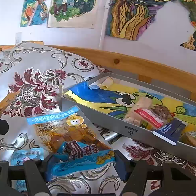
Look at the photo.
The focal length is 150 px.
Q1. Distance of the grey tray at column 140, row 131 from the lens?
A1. 25.5 cm.

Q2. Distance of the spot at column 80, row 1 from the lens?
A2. 57.5 cm.

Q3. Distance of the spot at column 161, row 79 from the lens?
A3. 46.4 cm.

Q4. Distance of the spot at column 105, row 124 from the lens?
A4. 29.4 cm.

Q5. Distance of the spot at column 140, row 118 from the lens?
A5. 27.7 cm.

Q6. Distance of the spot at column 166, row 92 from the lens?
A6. 45.3 cm.

